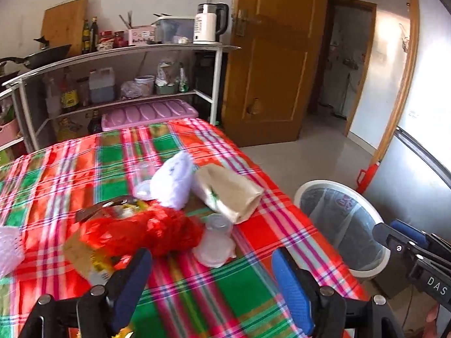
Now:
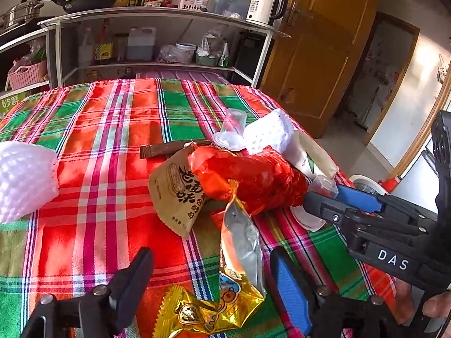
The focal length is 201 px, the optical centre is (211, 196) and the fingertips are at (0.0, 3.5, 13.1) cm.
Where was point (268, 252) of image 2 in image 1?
[164, 292]
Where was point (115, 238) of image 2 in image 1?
[58, 287]
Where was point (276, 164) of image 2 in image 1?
[149, 221]
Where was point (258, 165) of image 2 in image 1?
[131, 226]
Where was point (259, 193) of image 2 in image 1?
[131, 250]
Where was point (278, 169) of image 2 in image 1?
[150, 226]
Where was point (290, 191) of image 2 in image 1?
[172, 239]
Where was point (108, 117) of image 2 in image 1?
[56, 185]
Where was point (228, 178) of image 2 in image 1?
[103, 244]
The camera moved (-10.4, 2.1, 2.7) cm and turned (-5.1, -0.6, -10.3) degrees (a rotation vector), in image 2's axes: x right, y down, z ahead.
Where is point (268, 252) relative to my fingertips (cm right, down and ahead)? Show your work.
Same point in image 1: (164, 292)
Lens distortion: too large to triangulate
Estimated depth: about 15.4 cm
Right of the camera: about 4.6 cm
Down from the camera: about 4.5 cm
Offset = (right, down, depth) - fingertips = (4.6, 4.5, 15.4) - (0.0, 3.5, 13.1) = (4.6, 1.0, 2.3) cm
Between the fingers? no
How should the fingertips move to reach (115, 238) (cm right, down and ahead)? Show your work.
Same point in image 1: (58, 287)
Lens distortion: too large to triangulate
Estimated depth: about 13.3 cm
Right of the camera: about -7.0 cm
Down from the camera: about 3.1 cm
Offset = (right, down, depth) - fingertips = (-7.0, 3.1, 13.3) - (0.0, 3.5, 13.1) = (-7.0, -0.4, 0.2) cm
Between the fingers? no
